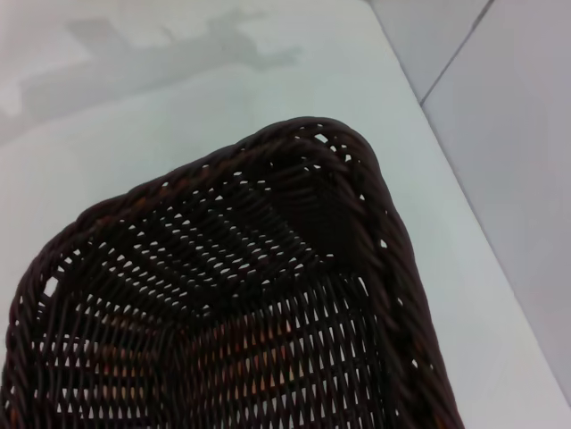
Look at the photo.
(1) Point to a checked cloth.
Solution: I can't answer that: there isn't a checked cloth in the photo.
